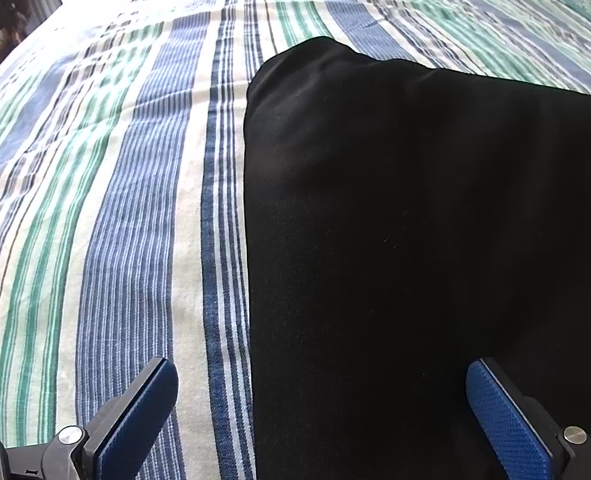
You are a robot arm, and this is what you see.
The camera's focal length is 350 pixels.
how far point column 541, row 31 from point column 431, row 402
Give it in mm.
692 mm
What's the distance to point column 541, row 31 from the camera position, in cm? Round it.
44 cm
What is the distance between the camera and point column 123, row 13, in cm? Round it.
49 cm
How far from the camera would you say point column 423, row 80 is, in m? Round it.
0.18 m
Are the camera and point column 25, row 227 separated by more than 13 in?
no
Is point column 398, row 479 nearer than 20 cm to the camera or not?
yes
